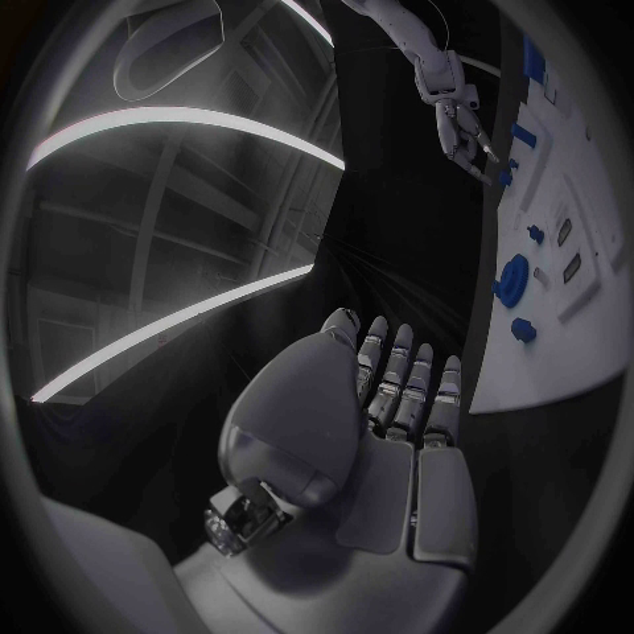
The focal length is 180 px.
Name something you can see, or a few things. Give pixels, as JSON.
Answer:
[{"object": "board", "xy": [554, 329]}]

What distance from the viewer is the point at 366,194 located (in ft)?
4.119

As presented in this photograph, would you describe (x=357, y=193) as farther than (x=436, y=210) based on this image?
Yes

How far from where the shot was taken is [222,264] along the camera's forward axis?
2099 mm

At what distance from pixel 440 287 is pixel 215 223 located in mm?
2254

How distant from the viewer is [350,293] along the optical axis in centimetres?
109.7

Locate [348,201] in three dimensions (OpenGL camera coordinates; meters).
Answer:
(0.224, 0.764, -1.362)

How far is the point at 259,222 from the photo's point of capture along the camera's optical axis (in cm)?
217.3

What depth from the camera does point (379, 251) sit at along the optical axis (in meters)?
1.169

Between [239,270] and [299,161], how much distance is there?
1440mm

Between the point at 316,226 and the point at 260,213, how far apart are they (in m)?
1.184

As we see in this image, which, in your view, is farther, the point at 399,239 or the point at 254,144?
the point at 254,144

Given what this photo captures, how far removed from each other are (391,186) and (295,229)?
1.934 metres

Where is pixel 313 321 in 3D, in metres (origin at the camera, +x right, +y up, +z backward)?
(-0.042, -0.017, -1.103)

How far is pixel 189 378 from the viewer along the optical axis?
1.985 ft

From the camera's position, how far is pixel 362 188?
1.282 meters

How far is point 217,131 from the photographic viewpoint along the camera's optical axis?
1372 millimetres
